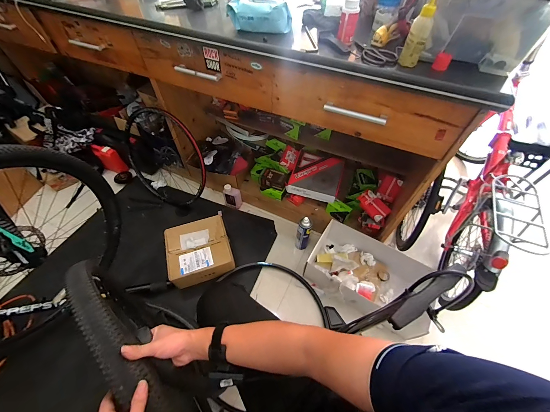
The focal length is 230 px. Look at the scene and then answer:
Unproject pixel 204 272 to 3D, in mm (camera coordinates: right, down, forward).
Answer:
(-318, 300, 1063)

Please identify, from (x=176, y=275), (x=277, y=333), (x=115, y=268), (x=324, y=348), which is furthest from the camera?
(x=115, y=268)

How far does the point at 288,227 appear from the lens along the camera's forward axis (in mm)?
1314

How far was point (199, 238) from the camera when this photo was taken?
3.798 ft

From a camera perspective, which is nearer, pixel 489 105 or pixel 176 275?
pixel 489 105

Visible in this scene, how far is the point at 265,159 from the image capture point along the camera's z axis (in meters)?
1.404

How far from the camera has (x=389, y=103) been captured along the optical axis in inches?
25.96

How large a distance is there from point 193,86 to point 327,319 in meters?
1.123

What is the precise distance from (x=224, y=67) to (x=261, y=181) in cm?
61.4

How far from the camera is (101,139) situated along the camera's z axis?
152.3cm

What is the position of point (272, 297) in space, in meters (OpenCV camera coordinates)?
(-0.013, 0.440, 1.131)

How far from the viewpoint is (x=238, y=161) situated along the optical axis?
48.82 inches

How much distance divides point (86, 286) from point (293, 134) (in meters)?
1.001

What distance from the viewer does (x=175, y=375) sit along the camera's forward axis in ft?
1.502

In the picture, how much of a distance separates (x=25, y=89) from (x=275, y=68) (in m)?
1.912

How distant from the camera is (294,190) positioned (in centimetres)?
122.9

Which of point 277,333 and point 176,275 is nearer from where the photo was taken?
point 277,333

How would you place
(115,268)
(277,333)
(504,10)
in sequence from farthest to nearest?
(115,268)
(504,10)
(277,333)

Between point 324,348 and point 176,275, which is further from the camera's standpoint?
point 176,275

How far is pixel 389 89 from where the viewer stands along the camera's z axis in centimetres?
63.4

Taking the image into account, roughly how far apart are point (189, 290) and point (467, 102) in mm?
1310

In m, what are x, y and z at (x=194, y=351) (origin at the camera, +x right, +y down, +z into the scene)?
(-0.151, 0.275, 0.443)

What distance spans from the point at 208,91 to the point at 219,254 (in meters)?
0.695
